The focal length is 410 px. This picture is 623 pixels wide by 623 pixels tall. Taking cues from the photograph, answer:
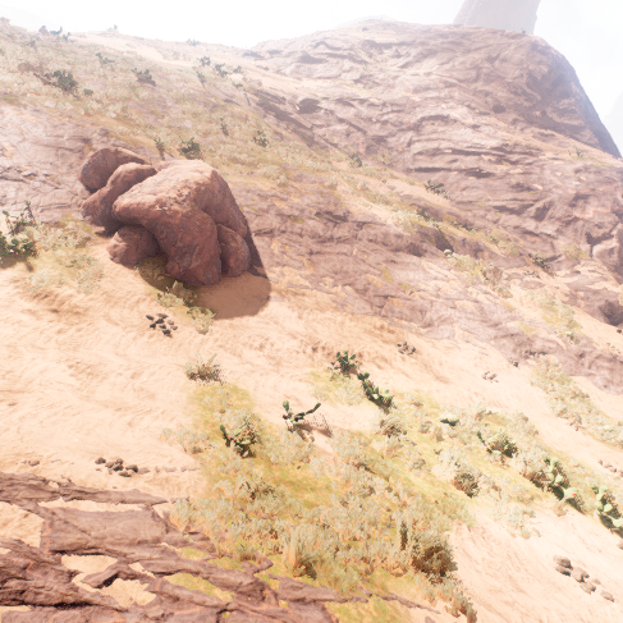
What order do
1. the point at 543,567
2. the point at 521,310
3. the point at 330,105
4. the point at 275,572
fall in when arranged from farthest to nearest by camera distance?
the point at 330,105
the point at 521,310
the point at 543,567
the point at 275,572

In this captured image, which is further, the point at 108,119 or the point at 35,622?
the point at 108,119

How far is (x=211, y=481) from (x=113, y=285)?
645cm

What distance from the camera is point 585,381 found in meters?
14.2

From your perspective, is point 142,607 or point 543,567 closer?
point 142,607

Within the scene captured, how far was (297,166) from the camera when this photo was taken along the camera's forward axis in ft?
55.4

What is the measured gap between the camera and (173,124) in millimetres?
16861

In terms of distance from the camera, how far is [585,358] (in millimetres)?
14737

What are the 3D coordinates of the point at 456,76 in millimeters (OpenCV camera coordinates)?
(11977, -19635, 33515)

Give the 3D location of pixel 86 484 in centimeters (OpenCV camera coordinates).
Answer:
(-244, 185, 445)

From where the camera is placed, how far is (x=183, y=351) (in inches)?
344

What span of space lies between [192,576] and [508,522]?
18.0 ft

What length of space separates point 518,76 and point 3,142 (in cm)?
3827

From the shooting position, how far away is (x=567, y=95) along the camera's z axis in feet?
118

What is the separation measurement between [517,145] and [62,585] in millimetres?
31427

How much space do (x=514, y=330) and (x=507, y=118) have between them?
2437 cm

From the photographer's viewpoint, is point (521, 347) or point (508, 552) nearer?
point (508, 552)

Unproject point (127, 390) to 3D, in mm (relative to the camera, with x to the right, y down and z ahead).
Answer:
(-3189, 1353, 7061)

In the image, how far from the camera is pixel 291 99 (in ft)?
84.2

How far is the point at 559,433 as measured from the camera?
35.5 ft

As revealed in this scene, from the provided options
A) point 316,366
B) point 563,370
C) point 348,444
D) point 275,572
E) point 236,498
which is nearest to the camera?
point 275,572

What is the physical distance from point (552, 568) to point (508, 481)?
2.07m

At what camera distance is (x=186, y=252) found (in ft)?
35.6
